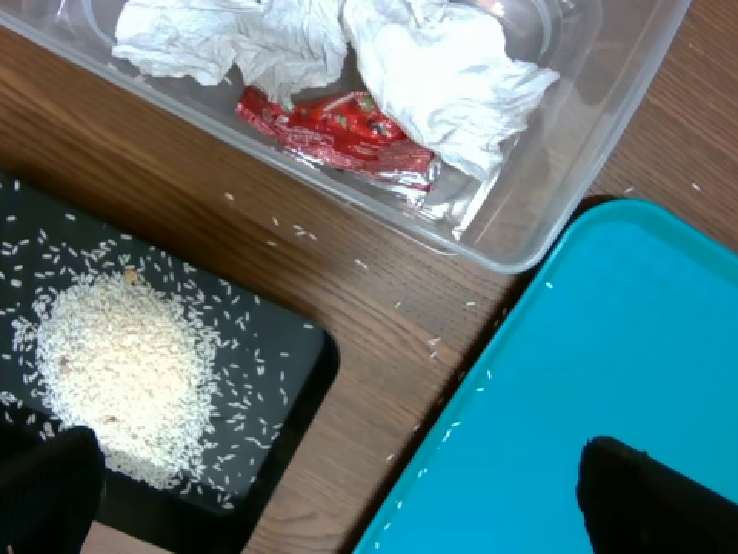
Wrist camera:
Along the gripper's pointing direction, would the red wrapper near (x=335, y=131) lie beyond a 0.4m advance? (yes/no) no
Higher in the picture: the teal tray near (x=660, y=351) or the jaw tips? the teal tray near (x=660, y=351)
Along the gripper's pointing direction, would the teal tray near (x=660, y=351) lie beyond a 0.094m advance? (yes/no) yes
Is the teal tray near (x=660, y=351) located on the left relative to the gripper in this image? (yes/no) no
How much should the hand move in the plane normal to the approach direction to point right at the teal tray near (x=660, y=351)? right by 0.230m / down by 0.133m
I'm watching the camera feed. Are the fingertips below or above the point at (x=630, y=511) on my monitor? above
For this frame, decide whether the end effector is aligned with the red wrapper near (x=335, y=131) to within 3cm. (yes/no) yes
